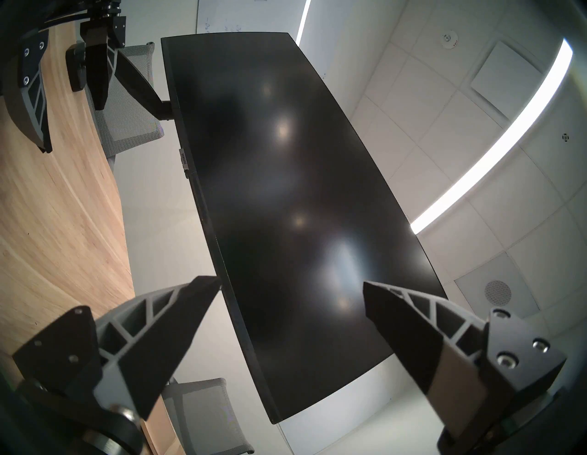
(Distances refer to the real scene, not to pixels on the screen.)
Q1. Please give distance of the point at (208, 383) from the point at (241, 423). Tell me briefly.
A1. 1.13 m

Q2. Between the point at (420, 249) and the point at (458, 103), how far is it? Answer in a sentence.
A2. It comes to 1.89 m.

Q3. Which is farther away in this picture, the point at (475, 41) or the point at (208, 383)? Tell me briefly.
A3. The point at (475, 41), I'd say.

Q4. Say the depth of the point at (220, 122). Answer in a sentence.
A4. I'd estimate 0.40 m.

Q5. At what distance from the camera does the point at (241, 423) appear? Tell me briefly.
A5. Looks like 1.71 m.

